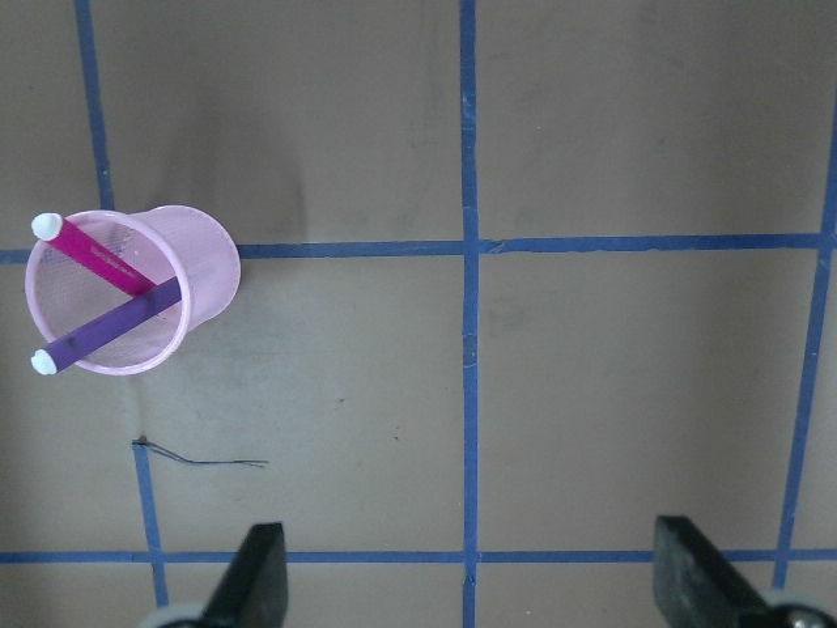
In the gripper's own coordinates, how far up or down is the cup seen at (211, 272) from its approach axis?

up 5.9 cm

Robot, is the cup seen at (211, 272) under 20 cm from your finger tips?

no

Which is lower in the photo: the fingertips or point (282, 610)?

point (282, 610)

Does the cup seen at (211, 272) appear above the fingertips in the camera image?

yes

